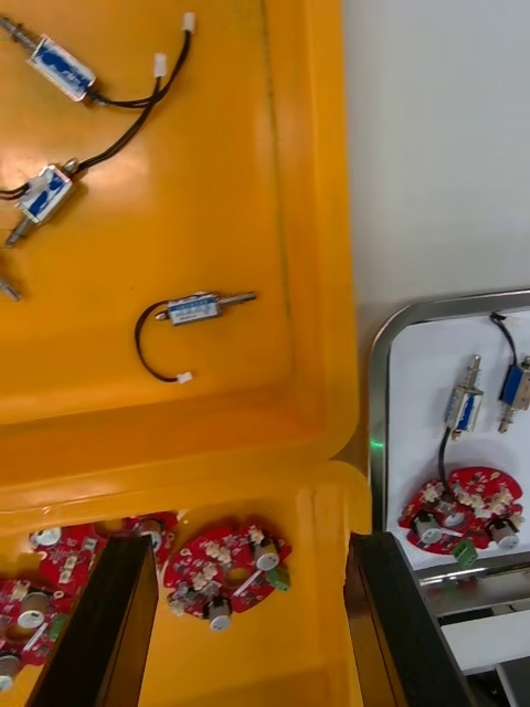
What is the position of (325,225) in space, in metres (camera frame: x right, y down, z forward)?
(0.033, -0.054, 0.199)

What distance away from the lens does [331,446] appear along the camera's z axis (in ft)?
0.759

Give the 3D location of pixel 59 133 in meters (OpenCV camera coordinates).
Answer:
(-0.105, -0.113, 0.231)

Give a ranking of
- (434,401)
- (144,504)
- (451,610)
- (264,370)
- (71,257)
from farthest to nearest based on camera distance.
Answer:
(451,610)
(434,401)
(264,370)
(71,257)
(144,504)

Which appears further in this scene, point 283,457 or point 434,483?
point 434,483

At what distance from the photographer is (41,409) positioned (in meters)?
0.272

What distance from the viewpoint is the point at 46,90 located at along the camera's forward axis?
0.225 meters

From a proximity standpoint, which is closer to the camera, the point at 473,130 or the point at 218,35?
the point at 218,35

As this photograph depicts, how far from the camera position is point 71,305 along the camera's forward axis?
10.13 inches

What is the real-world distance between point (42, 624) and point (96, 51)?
0.371 meters

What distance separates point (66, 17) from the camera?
217mm

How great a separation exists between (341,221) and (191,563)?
249 millimetres

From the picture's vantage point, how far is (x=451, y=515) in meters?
0.332

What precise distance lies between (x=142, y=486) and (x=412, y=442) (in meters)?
0.194

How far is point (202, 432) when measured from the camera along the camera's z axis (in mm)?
244

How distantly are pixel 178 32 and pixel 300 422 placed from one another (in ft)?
0.718

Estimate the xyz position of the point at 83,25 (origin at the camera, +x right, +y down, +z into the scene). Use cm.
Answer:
(-8.7, -16.2, 21.9)

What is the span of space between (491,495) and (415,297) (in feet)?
0.534

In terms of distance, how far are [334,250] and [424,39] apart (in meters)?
0.147

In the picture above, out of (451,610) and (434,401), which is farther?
(451,610)

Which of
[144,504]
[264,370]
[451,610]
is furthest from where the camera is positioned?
[451,610]

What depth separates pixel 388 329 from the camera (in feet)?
0.846

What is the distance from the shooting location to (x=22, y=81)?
0.729ft
